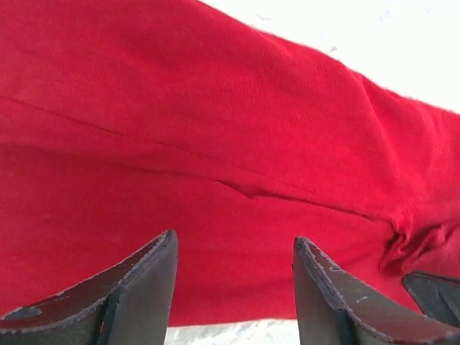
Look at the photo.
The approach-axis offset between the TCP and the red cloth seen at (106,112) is 11.3 centimeters.
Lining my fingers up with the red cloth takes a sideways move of 8.4 centimeters left.
